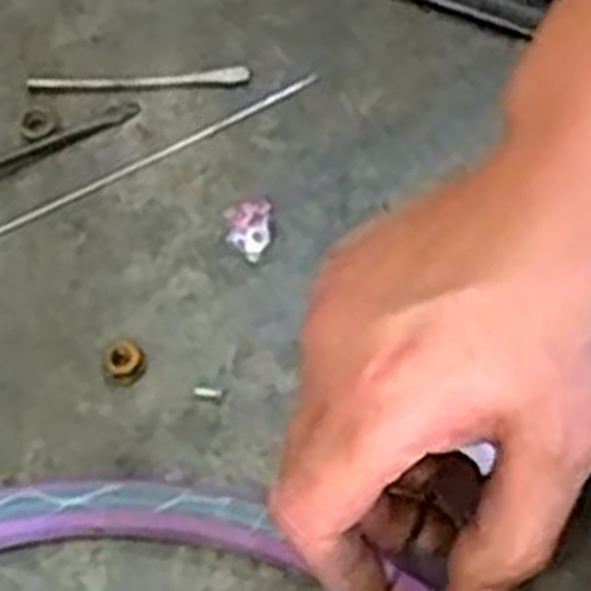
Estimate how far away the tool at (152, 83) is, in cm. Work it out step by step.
Edges: (27, 89), (252, 75)
True span parallel to the image plane ≈ 10.7 cm
Span in the image = √((252 - 27)² + (89 - 75)²) = 225 px
Focal length ≈ 1240 px
Depth = focal length · true span / span in the image = 1240 · 10.7 / 225 = 59.0 cm
